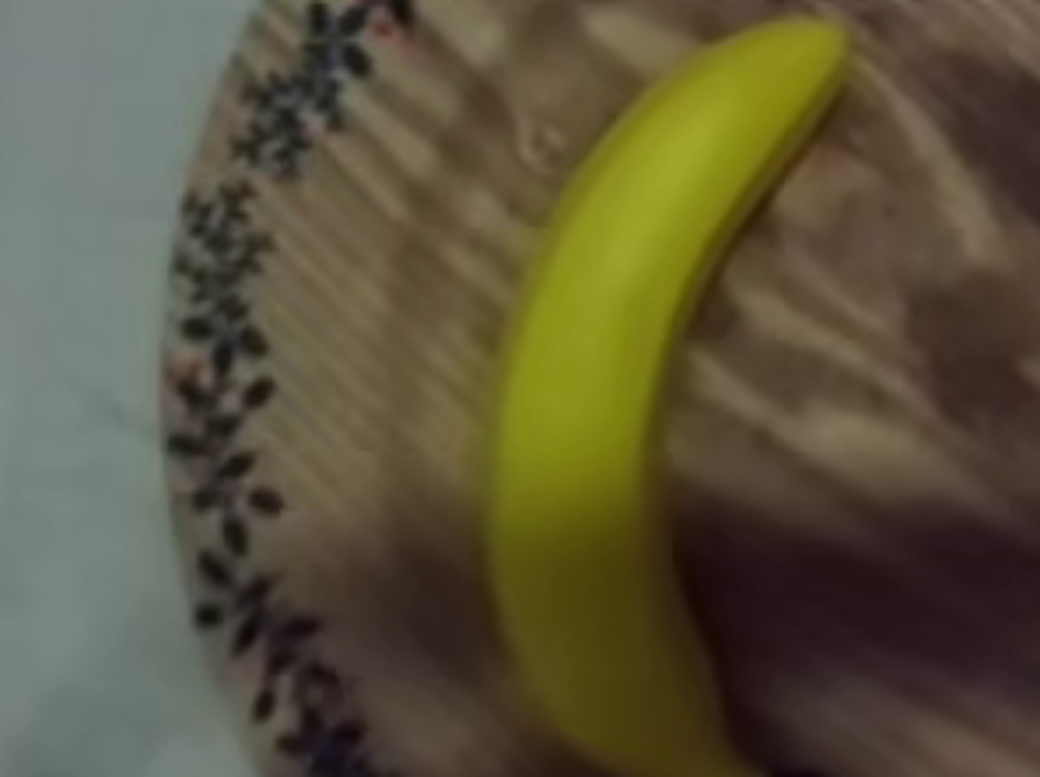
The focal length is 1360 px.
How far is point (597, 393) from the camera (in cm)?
27.1
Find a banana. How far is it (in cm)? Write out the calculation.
Location: (635, 449)
Opposite edges: (609, 766), (692, 57)
Size in the image = sqrt((692 - 609)**2 + (766 - 57)**2) = 714 px
True size ~ 15.0 cm
Distance = focal length * true size / size in the image = 1360 * 15.0 / 714 = 28.6 cm
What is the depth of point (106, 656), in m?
0.36
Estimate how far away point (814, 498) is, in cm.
27.6
